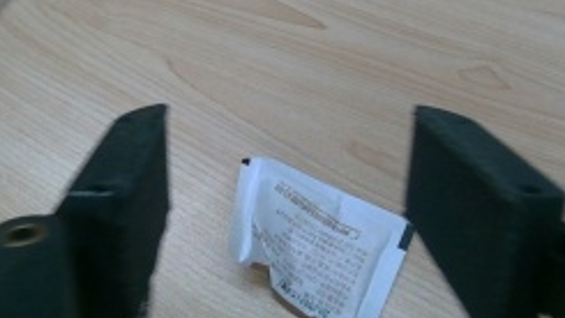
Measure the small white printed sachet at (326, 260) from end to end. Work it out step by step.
Actual span ≈ 5.8 cm
Endpoints: (237, 220), (390, 289)
Span in the image = √((390 - 237)² + (289 - 220)²) = 168 px
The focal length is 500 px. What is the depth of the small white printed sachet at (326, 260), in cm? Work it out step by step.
Distance from the camera = focal length · actual span / span in the image = 500 · 5.8 / 168 = 17.3 cm
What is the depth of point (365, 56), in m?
0.23
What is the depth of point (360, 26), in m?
0.24
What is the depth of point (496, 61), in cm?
22.1
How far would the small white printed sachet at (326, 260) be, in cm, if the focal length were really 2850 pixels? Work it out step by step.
Distance from the camera = focal length · actual span / span in the image = 2850 · 5.8 / 168 = 98.4 cm
